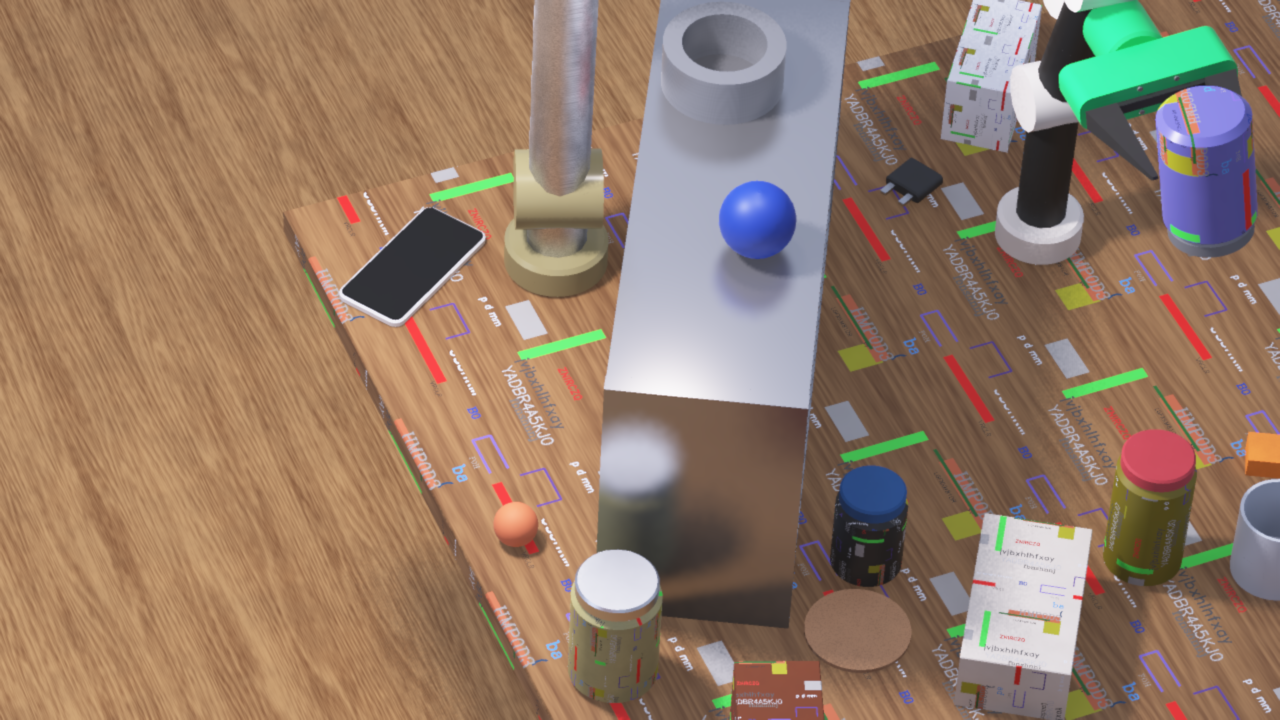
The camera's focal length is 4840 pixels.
Query: Estimate depth: pixel (1165,213). Tell me briefly.
Result: 4.15 m.
Query: What depth would a depth sensor at the camera report for pixel (1047,201)? Tell me briefly.
Result: Around 4.52 m.
Query: The box at (1023,617) further away than pixel (422,146)?
Result: No.
Query: Give me the range from the camera to pixel (537,532). Tell me briefly.
Result: Roughly 4.30 m.
